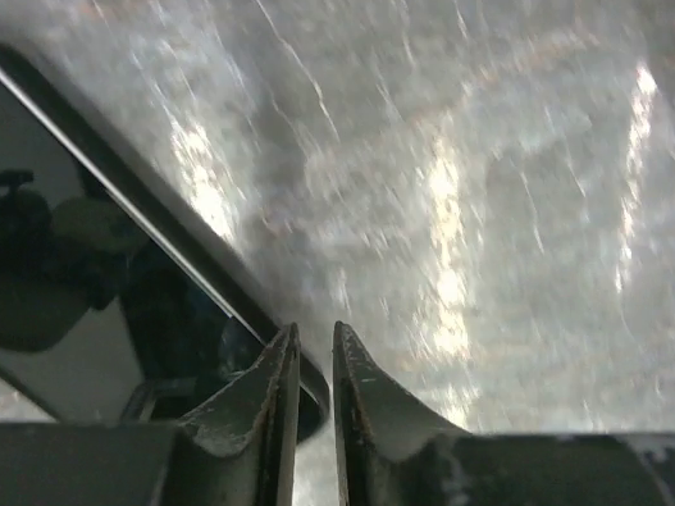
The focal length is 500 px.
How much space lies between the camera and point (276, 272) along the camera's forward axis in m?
0.156

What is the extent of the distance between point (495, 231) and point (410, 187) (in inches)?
1.20

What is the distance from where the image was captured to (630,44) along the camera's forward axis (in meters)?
0.137

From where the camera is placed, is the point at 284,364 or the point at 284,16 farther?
the point at 284,16

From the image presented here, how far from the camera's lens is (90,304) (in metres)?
0.149

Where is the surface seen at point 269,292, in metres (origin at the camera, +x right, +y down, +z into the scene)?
(-0.022, 0.013, 0.159)

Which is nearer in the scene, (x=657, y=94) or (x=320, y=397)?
(x=657, y=94)

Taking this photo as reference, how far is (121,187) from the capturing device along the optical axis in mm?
136

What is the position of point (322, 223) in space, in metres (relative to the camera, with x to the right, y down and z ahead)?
(-0.005, -0.009, 0.151)

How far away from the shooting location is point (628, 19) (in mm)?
135

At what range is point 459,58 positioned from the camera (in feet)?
0.445

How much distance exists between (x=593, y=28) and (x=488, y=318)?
89 millimetres

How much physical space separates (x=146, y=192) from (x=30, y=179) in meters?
0.030

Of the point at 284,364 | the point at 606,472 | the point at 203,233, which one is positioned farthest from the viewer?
the point at 203,233

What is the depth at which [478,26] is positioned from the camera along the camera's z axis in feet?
0.437

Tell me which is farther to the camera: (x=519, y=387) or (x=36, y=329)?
(x=519, y=387)

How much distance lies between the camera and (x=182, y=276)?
0.147 meters

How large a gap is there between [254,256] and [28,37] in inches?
3.23

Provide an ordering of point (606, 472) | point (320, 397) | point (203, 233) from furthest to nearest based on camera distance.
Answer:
point (320, 397)
point (203, 233)
point (606, 472)

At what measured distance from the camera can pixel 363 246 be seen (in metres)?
0.155

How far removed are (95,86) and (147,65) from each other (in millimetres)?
15

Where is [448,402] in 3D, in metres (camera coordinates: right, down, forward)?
(0.040, 0.054, 0.180)
